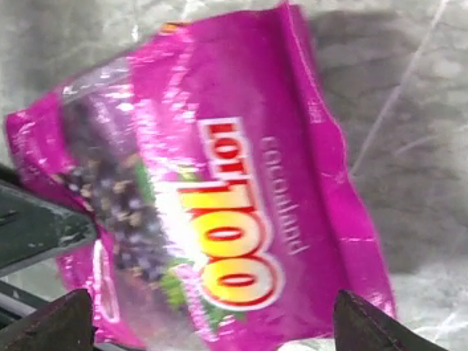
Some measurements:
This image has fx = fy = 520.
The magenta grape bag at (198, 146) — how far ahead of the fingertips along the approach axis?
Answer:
5.5 cm.
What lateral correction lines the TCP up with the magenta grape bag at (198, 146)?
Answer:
0.6 cm left.
